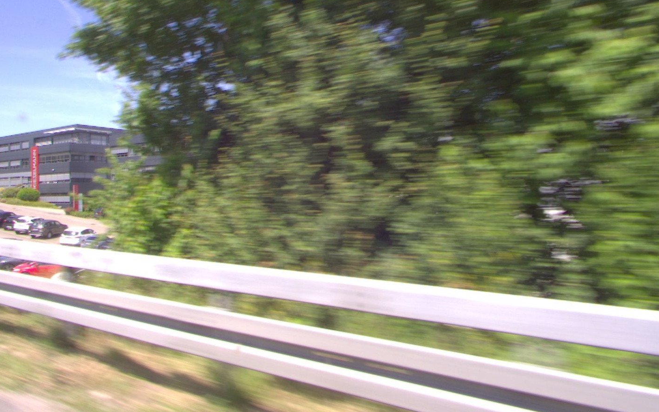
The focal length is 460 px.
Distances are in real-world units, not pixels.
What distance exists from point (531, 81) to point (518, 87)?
503 mm

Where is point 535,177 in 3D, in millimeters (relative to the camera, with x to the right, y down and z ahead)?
(2331, -318, 5324)

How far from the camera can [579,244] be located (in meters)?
5.52

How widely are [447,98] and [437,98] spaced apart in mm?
588

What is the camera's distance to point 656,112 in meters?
5.66

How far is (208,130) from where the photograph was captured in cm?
865

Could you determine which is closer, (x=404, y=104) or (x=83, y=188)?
(x=404, y=104)

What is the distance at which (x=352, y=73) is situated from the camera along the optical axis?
221 inches

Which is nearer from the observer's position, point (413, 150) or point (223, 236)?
point (413, 150)

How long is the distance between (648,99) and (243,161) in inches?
222

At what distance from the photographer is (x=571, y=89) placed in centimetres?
547

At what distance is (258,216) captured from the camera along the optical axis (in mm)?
6134

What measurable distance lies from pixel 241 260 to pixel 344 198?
72.8 inches

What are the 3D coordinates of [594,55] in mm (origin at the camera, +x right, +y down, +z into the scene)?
(3117, -1714, 5520)

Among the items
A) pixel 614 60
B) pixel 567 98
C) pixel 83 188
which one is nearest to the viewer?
pixel 614 60

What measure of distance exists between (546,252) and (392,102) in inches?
103

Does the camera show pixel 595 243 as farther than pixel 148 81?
No

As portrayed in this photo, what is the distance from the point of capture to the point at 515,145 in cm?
522

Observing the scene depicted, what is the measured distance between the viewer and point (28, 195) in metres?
74.5

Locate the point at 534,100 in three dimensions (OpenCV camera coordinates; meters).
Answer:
(2.37, -1.18, 5.39)

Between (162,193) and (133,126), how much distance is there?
3.47m

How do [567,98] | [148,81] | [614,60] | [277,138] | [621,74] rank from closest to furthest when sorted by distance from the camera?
[614,60]
[567,98]
[621,74]
[277,138]
[148,81]

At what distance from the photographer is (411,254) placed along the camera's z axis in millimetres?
5427
